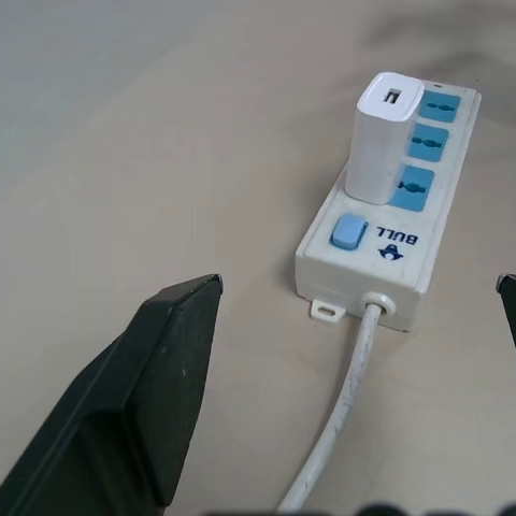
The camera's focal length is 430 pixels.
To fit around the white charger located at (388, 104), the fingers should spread 0.023m.
